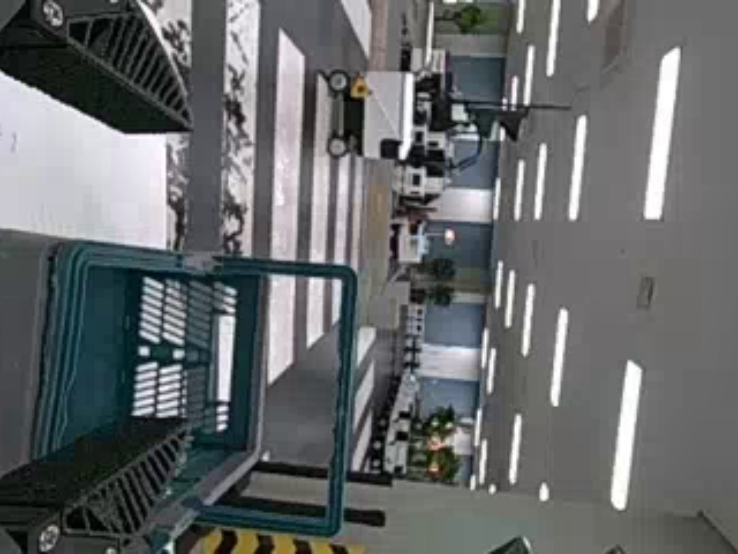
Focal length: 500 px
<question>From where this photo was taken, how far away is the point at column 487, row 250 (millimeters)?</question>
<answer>12969</answer>
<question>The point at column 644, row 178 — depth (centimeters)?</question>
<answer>406.9</answer>
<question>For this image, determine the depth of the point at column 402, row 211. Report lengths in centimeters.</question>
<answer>983.4</answer>
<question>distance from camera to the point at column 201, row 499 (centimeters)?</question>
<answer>38.6</answer>
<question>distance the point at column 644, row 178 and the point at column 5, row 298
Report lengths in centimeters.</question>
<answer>463.1</answer>
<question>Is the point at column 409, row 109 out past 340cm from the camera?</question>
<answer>yes</answer>
